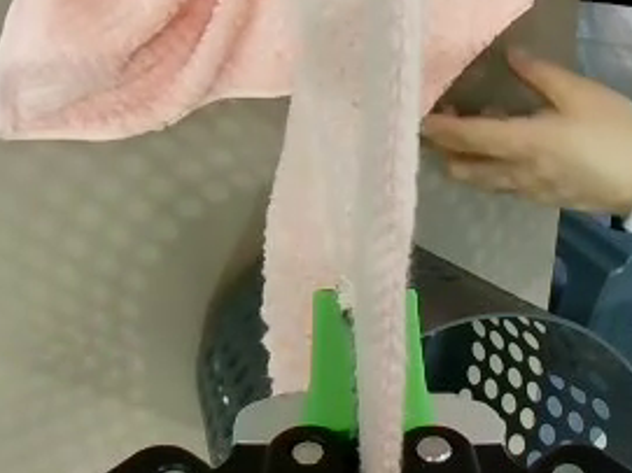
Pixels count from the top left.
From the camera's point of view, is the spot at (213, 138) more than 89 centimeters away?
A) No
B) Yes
A
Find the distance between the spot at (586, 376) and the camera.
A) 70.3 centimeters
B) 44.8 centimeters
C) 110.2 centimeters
B
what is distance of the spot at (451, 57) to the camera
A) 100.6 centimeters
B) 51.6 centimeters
B
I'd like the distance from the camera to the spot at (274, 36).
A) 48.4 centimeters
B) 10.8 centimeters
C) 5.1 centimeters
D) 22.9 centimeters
A
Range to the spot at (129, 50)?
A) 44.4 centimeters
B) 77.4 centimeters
A
